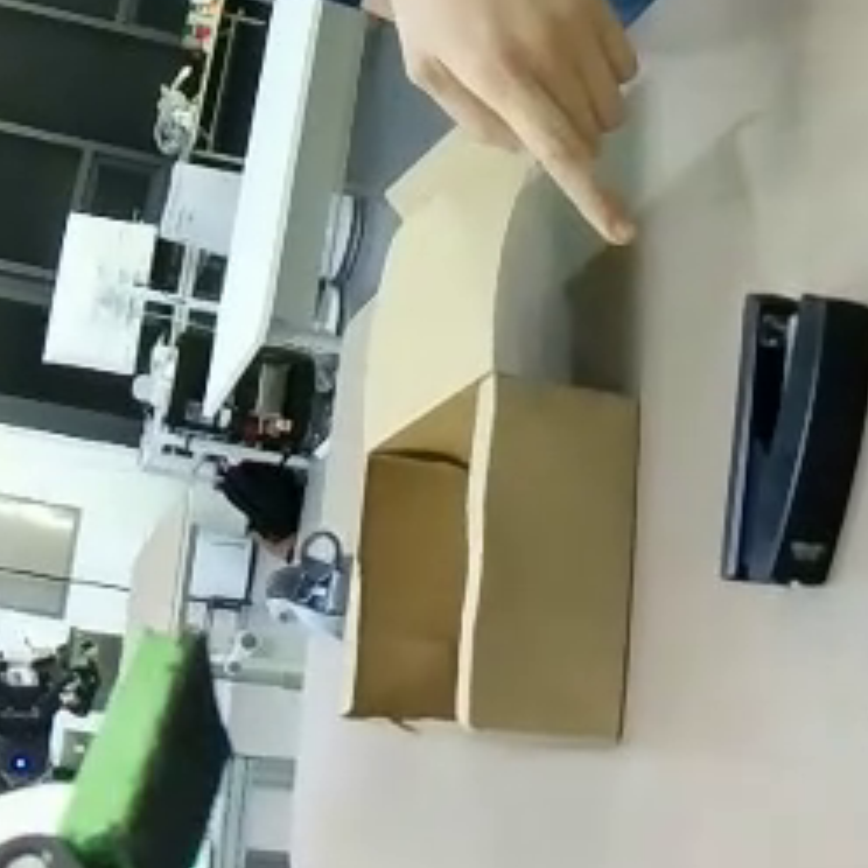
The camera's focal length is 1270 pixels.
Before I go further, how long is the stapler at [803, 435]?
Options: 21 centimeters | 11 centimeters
11 centimeters
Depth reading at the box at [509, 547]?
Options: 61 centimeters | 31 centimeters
61 centimeters
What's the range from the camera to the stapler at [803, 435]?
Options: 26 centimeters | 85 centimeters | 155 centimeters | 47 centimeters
47 centimeters
